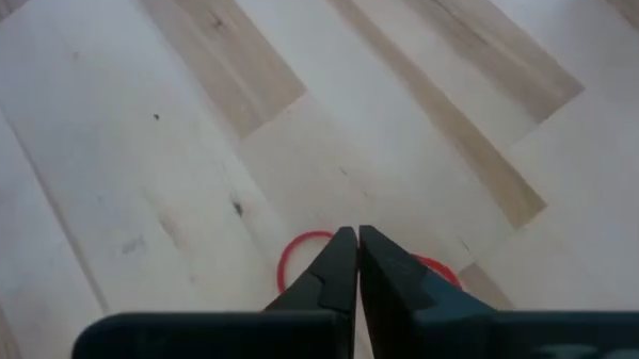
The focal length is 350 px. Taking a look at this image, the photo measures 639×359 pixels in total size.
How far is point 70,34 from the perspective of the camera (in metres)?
0.192

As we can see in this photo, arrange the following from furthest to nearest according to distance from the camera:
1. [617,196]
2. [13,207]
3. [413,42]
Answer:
[13,207] > [413,42] > [617,196]

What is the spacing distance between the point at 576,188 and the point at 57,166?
0.779 ft

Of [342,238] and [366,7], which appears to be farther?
[366,7]

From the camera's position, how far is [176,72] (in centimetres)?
17.4

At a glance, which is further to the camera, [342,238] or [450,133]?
[450,133]

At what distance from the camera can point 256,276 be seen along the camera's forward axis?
14.7 cm

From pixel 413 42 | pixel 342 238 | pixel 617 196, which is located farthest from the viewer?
pixel 413 42

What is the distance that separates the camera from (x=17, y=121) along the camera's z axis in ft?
0.611

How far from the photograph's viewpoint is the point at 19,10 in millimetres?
202

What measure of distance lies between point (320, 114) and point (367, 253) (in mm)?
86

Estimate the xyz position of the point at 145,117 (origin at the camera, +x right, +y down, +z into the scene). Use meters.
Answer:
(-0.086, -0.031, 0.172)

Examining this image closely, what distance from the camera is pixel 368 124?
5.95 inches

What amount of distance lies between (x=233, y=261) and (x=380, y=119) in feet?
0.291

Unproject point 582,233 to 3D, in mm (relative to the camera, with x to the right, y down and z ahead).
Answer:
(100, 21, 127)

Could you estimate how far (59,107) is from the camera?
7.21 inches

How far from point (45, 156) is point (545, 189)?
0.235 m

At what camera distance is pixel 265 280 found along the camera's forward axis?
0.146 m

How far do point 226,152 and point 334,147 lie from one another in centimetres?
5.0

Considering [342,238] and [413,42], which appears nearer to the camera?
[342,238]

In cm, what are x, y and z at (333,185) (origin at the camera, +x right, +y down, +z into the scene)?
(0.6, 0.3, 14.9)

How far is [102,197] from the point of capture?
6.61 inches

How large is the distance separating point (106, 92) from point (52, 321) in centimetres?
11.3
